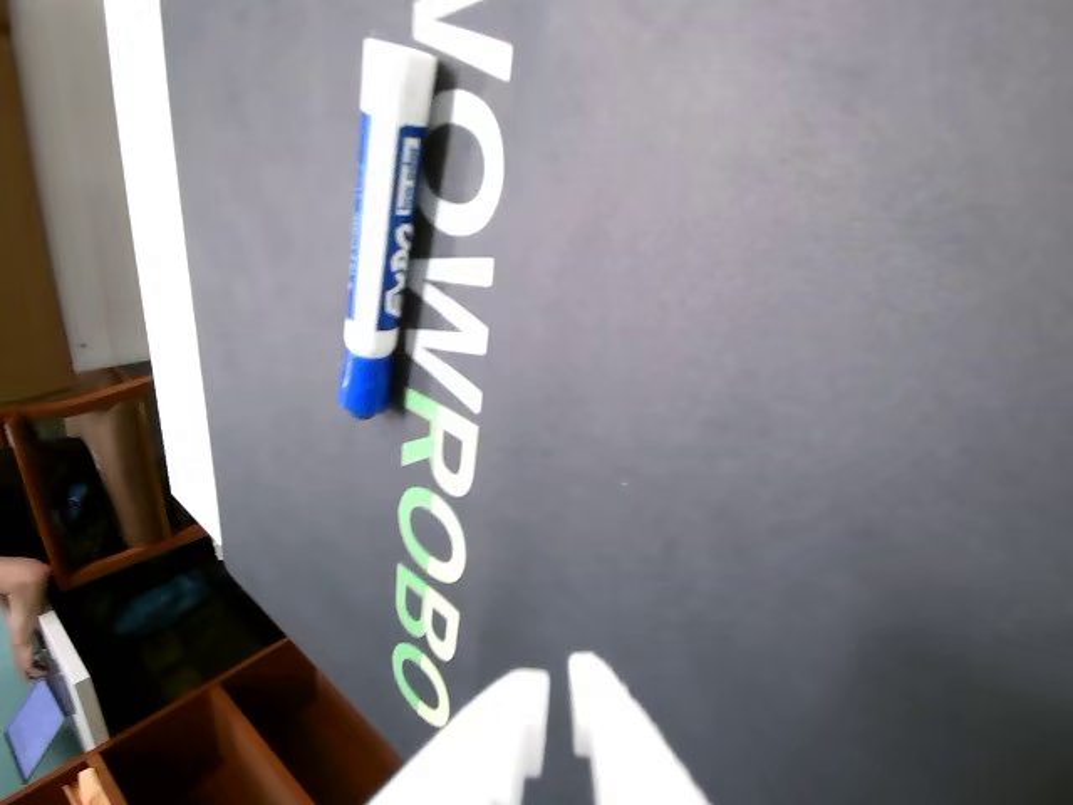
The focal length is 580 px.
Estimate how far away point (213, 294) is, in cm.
29.0
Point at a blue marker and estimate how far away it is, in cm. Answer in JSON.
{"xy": [396, 74], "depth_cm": 15.3}
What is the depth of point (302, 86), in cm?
20.3
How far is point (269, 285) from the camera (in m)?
0.26
